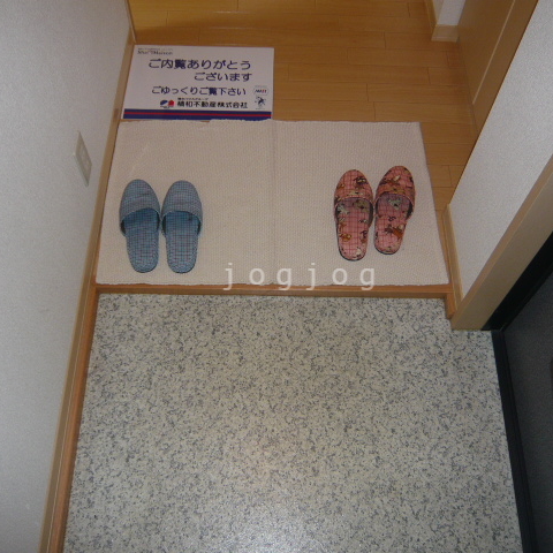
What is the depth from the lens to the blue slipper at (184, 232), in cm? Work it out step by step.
Edge pixels: (182, 180), (182, 274)
Physical size parallel to the image plane ~ 22.3 cm
Apparent size = 274 - 180 = 94 px
Focal length ~ 600 px
Depth = focal length * physical size / apparent size = 600 * 22.3 / 94 = 142.3 cm
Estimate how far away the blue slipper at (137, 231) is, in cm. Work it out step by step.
Edge pixels: (138, 179), (138, 272)
Physical size parallel to the image plane ~ 22.3 cm
Apparent size = 272 - 179 = 93 px
Depth = focal length * physical size / apparent size = 600 * 22.3 / 93 = 143.9 cm
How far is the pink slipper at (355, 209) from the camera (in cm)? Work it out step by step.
Edge pixels: (353, 169), (353, 261)
Physical size parallel to the image plane ~ 22.5 cm
Apparent size = 261 - 169 = 92 px
Depth = focal length * physical size / apparent size = 600 * 22.5 / 92 = 146.7 cm
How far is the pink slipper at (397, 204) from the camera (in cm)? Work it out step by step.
Edge pixels: (397, 165), (390, 254)
Physical size parallel to the image plane ~ 22.0 cm
Apparent size = sqrt((397 - 390)**2 + (254 - 165)**2) = 89 px
Depth = focal length * physical size / apparent size = 600 * 22.0 / 89 = 148.3 cm
